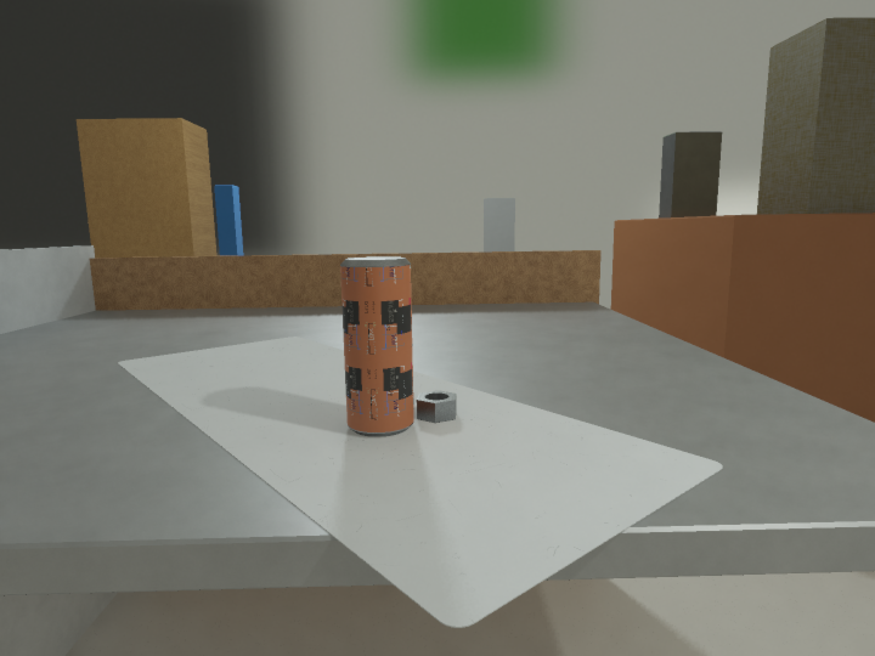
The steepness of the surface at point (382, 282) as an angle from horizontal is 90°.
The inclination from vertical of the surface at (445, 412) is 0°.
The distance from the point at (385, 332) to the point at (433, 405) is 8.1 cm.
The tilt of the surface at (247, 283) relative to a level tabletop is 90°.
